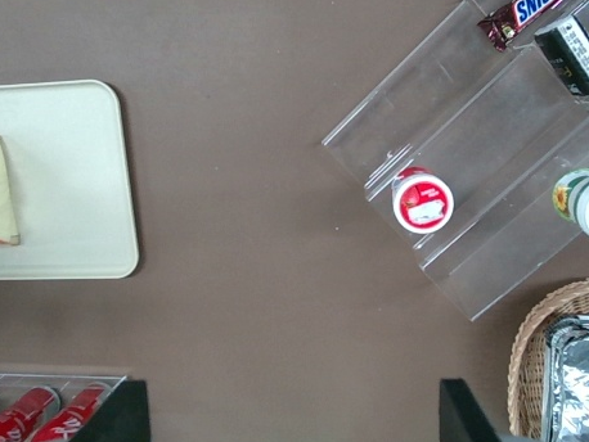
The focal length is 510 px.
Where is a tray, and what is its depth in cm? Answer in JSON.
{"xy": [59, 127], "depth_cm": 62.9}
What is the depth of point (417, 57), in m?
0.576
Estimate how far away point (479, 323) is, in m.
0.651
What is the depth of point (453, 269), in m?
0.628
